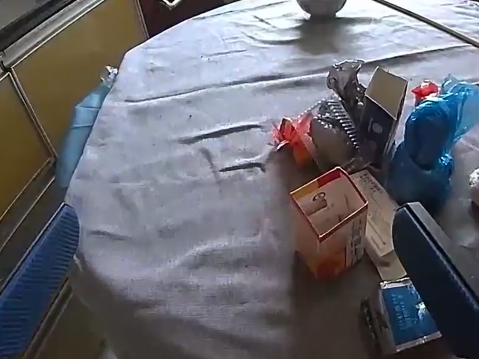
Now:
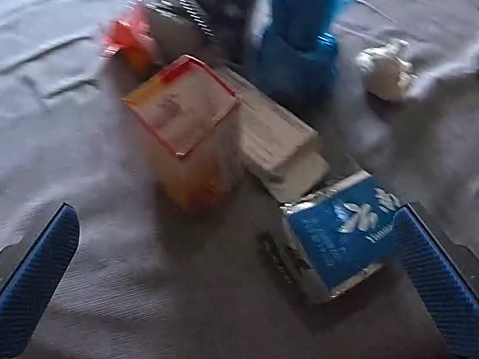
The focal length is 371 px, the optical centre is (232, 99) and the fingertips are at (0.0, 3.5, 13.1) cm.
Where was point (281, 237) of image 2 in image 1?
[375, 304]
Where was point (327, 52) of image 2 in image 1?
[443, 171]
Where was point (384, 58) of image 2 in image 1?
out of view
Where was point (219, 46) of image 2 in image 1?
[362, 156]
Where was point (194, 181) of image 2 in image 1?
[326, 255]
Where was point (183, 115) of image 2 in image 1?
[327, 207]
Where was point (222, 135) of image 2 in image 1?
[353, 226]
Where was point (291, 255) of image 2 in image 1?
[378, 317]
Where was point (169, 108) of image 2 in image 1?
[318, 201]
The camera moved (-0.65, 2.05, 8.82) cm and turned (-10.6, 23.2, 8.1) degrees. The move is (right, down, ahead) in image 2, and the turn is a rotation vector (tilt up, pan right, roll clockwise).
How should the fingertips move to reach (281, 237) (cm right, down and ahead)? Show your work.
In image 1: (375, 304)
Lens distortion: too large to triangulate
Depth ≈ 21.0 cm
Right of the camera ≈ 2.9 cm
Down from the camera ≈ 8.3 cm
Offset = (right, down, depth) - fingertips = (2.9, 8.3, 21.0) - (0.0, 3.5, 13.1) = (2.9, 4.8, 7.9) cm
Between the fingers? no
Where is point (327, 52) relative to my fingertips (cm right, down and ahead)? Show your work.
In image 1: (443, 171)
Lens distortion: too large to triangulate
Depth ≈ 26.8 cm
Right of the camera ≈ 7.1 cm
Down from the camera ≈ -3.5 cm
Offset = (right, down, depth) - fingertips = (7.1, -3.5, 26.8) - (0.0, 3.5, 13.1) = (7.1, -7.0, 13.7) cm
Between the fingers? no
